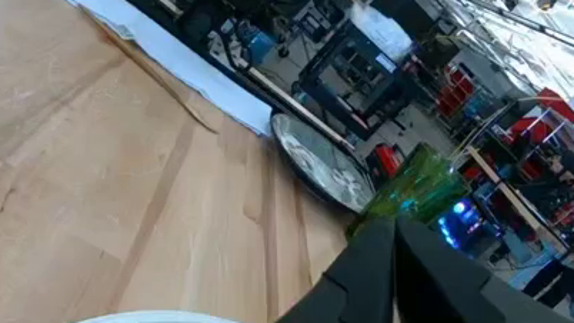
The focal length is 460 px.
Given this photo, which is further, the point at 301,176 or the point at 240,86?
the point at 240,86

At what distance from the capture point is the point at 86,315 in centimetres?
26.8

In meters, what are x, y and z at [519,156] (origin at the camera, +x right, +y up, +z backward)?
(1.966, 0.043, -3.707)

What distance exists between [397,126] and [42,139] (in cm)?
421.6

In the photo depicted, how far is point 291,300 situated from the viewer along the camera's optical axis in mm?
410

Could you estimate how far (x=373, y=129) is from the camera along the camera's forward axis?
4.231 m

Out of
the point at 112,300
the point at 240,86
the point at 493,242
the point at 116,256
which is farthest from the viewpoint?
the point at 493,242

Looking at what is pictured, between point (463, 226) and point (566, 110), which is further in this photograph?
point (566, 110)

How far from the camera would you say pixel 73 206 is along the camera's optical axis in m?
0.325

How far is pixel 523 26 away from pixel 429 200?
15.594 feet

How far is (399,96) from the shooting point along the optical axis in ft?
13.677

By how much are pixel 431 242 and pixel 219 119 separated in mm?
540

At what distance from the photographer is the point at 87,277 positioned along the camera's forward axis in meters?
0.288

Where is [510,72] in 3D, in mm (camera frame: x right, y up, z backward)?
(2315, 925, -4540)

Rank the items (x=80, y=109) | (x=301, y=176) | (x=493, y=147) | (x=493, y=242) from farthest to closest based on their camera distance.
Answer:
(x=493, y=147) > (x=493, y=242) > (x=301, y=176) > (x=80, y=109)

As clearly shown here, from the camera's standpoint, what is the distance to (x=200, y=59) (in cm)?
71.5

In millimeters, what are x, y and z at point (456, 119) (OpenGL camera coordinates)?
(1630, 405, -4283)

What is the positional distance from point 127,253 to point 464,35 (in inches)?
193.02

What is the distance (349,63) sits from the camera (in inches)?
159.12

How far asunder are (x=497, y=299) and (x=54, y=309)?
0.255 metres

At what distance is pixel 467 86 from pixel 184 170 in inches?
169.41

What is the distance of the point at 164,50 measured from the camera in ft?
2.123

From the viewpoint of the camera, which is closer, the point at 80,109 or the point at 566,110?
the point at 80,109
